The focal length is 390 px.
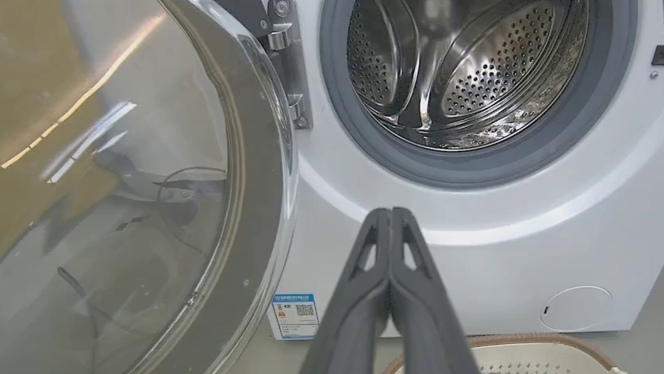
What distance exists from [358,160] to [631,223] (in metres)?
0.374

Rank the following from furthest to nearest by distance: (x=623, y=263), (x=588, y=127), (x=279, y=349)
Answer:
(x=279, y=349) > (x=623, y=263) > (x=588, y=127)

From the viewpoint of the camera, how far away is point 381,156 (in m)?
0.478

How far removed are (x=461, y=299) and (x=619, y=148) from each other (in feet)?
0.999

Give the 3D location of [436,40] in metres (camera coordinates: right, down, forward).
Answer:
(0.202, -0.284, 0.738)

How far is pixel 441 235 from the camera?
516mm

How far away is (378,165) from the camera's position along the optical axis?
48.8 cm

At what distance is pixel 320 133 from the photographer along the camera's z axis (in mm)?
473

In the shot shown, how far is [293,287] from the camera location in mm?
591

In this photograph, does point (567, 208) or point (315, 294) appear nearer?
point (567, 208)

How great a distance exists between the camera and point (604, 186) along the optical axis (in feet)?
1.451

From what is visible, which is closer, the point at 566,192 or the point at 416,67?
the point at 566,192

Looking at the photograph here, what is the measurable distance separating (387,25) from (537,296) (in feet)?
1.810

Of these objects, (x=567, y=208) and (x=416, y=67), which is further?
(x=416, y=67)

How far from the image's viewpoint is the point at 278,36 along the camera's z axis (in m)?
0.394

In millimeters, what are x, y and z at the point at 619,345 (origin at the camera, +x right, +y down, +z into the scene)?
(488, 272, 578)

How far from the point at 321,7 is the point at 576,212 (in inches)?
15.54

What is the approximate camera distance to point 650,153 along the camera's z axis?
1.324 ft

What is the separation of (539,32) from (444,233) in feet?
1.444

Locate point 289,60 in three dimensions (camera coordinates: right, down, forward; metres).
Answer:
(-0.043, -0.133, 0.424)

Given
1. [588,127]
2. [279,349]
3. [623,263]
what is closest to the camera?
[588,127]

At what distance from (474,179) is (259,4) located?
1.016 feet

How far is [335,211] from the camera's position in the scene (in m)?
0.506
